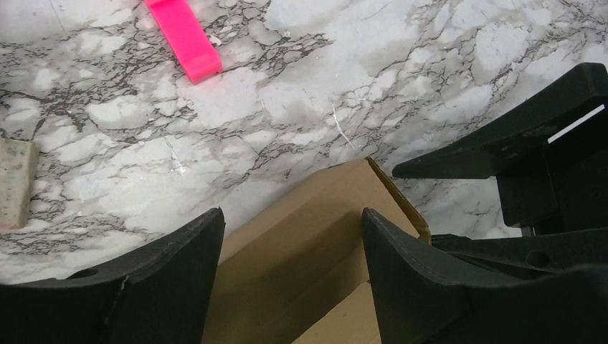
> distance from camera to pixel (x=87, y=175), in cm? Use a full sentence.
The distance between the lens and pixel (x=87, y=175) is 20.5 cm.
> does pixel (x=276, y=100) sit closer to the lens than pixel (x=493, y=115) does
Yes
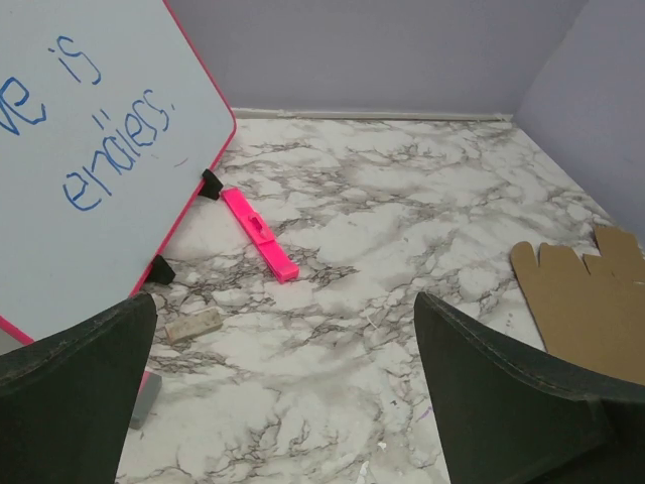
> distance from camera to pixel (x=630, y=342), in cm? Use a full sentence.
The distance between the lens and pixel (x=630, y=342) is 60.0 cm.
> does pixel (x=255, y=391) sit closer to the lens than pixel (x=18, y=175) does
No
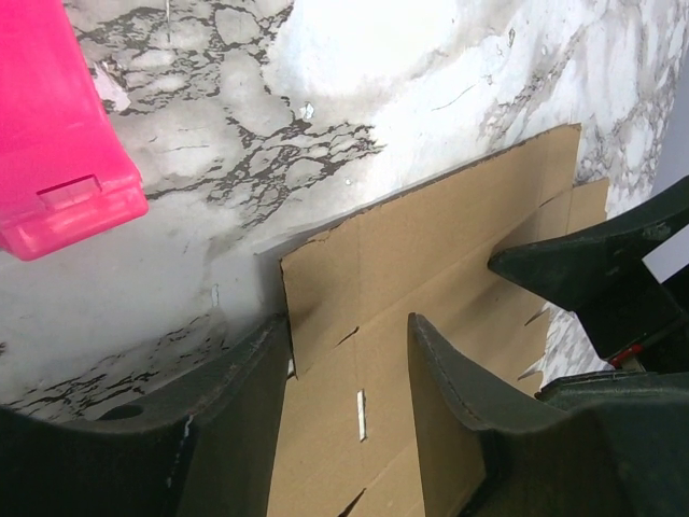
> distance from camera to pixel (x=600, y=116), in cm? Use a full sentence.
The distance between the lens and pixel (x=600, y=116) is 34.3 cm.
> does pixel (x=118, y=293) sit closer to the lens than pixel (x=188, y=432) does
No
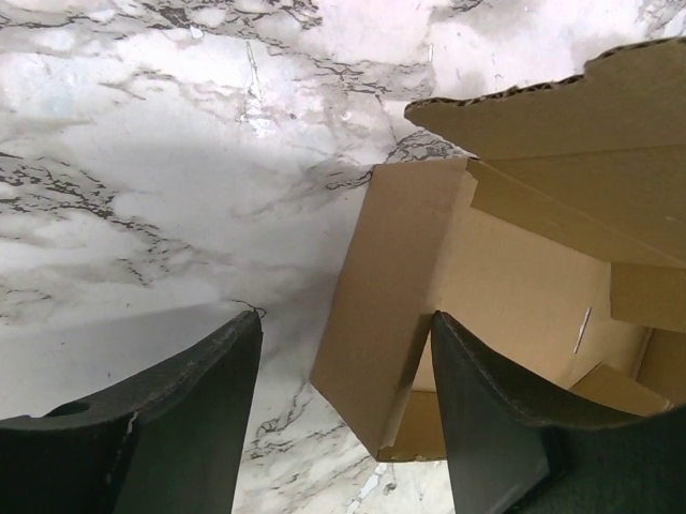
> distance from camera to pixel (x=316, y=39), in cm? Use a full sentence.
The distance between the lens and pixel (x=316, y=39) is 15.9 cm.
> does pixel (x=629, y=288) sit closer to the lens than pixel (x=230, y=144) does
No
